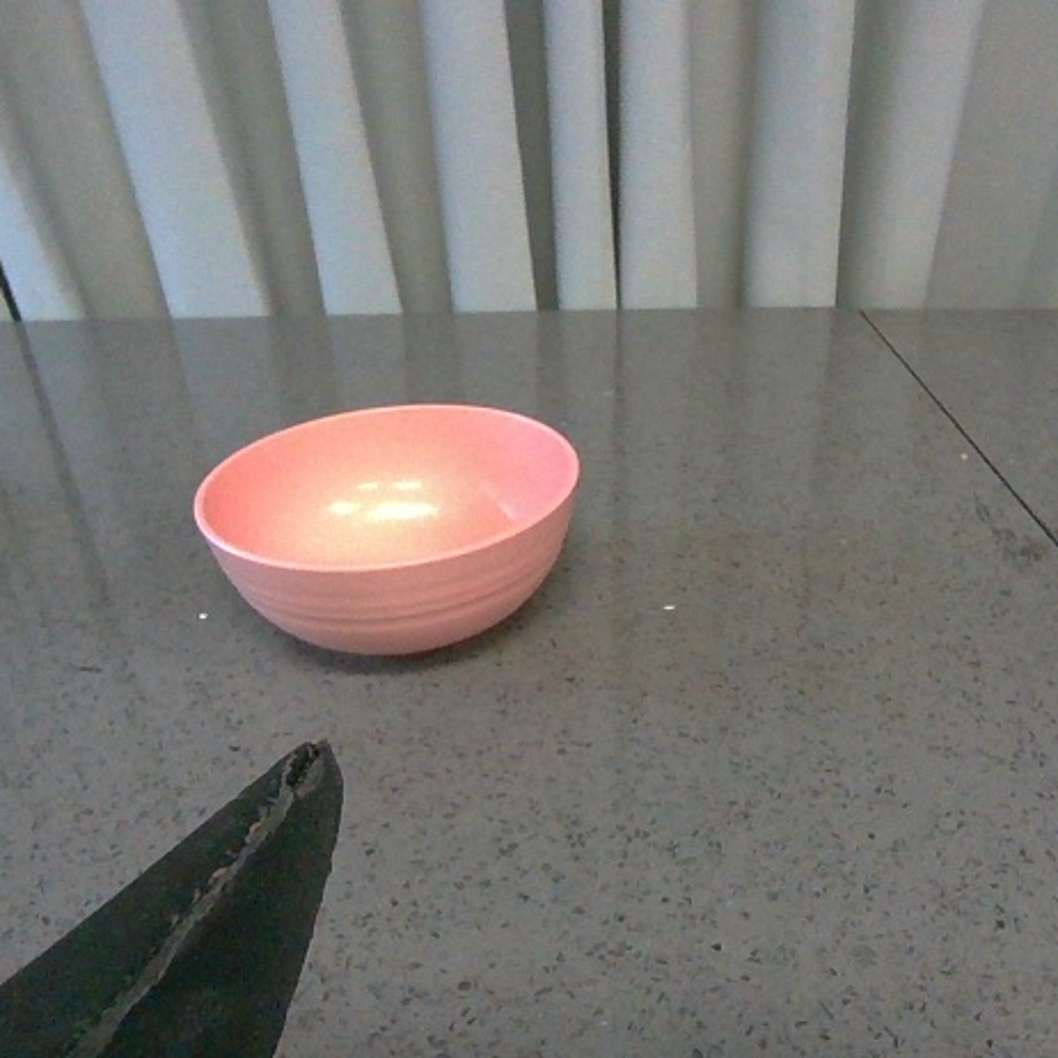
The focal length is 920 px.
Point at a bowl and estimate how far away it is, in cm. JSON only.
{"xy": [385, 532], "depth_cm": 37.6}
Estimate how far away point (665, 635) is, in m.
0.328
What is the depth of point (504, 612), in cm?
30.8
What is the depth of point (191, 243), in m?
0.669
